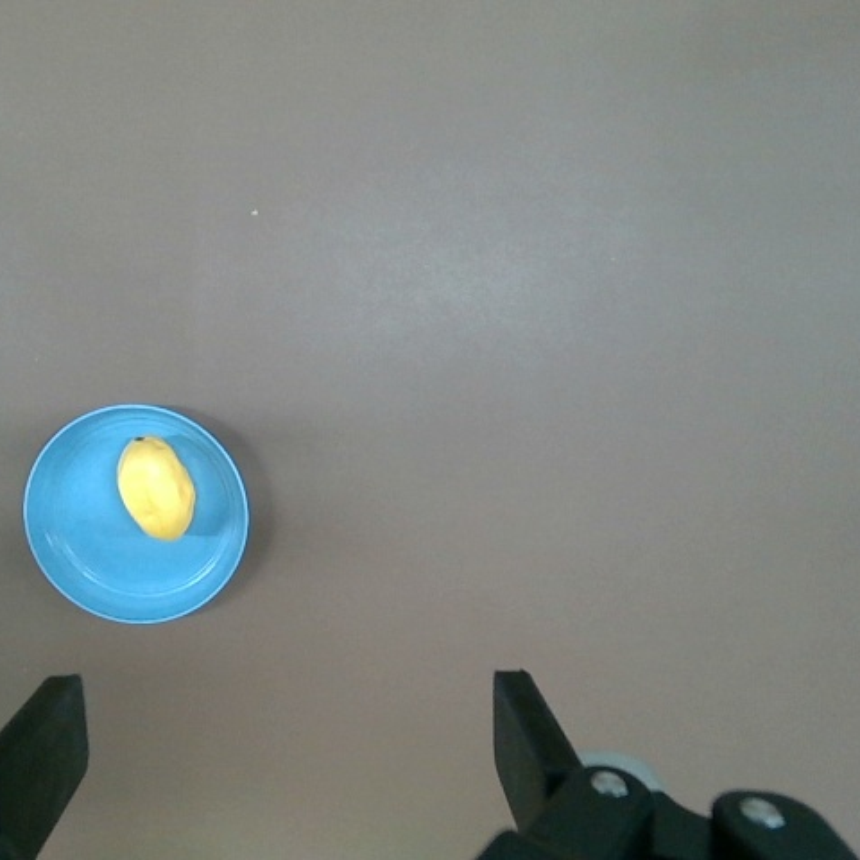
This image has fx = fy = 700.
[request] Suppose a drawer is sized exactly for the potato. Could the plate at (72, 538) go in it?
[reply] No
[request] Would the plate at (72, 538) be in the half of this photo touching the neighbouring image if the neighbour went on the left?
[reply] Yes
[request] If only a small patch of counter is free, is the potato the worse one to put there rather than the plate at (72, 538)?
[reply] No
